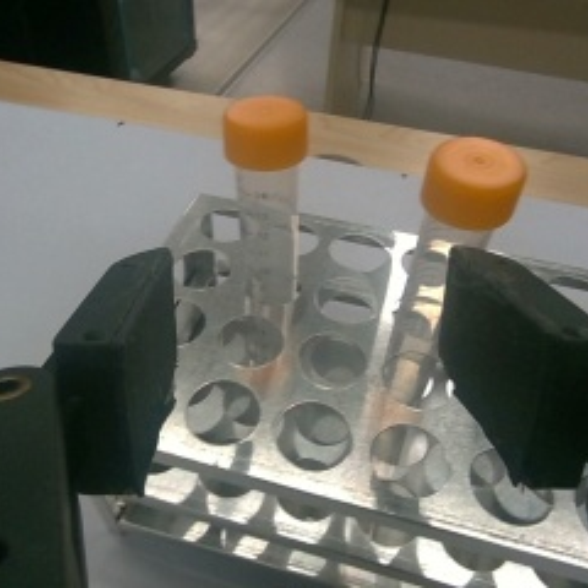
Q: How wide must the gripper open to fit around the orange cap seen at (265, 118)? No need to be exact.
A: 0.02 metres
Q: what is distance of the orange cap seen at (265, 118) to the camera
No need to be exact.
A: That's 0.12 metres.
